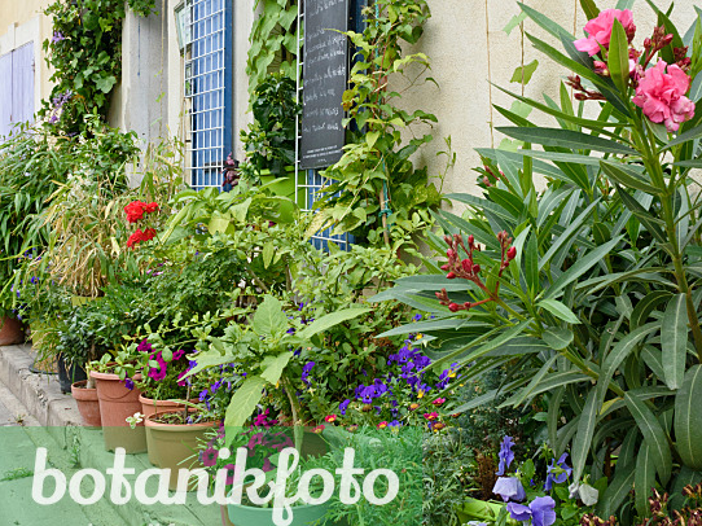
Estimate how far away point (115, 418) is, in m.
4.449
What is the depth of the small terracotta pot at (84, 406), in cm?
484.8
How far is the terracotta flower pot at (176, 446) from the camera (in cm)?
378.1
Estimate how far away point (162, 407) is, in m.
3.936
